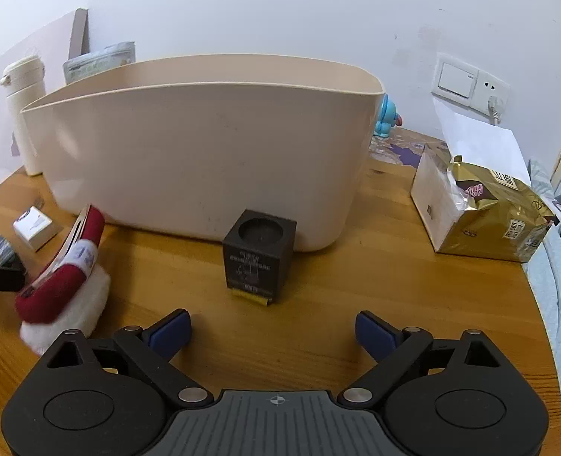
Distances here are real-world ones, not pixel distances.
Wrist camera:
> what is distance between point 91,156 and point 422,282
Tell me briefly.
~25.5 cm
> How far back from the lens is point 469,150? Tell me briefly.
22.0 cm or so.
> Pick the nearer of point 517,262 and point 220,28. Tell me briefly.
I'd say point 517,262.
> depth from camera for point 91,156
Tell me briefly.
About 15.2 cm from the camera.
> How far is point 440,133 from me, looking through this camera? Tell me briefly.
48.4 cm, roughly.
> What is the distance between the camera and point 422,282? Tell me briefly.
I'd say 19.0 cm.
